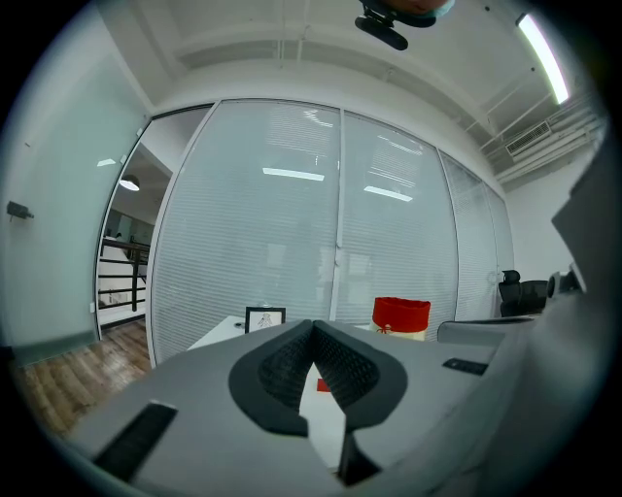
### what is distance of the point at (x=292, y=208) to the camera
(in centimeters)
Roughly 76.3 centimeters.

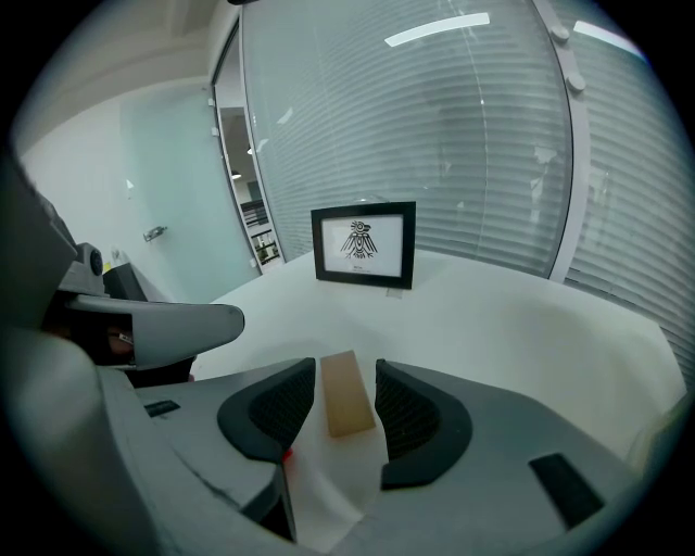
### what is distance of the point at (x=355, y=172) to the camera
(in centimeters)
Roughly 37.6 centimeters.

